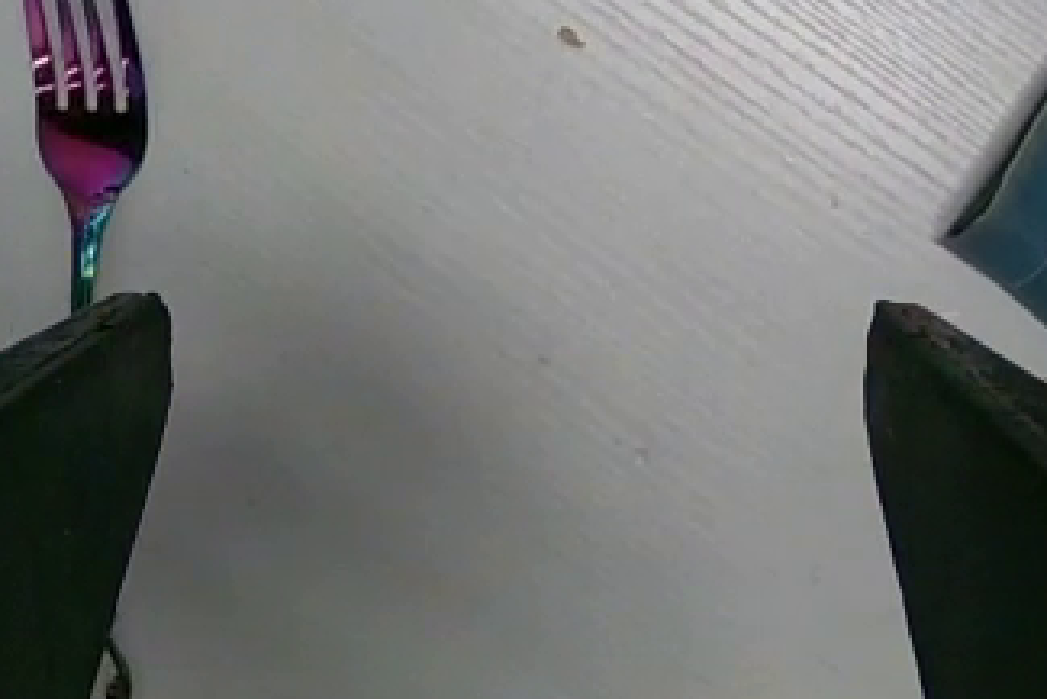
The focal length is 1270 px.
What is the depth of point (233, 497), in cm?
31.3
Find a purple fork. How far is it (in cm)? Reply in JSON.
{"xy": [98, 124], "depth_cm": 30.5}
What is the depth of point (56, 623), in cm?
11.8
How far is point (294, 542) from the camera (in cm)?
31.5
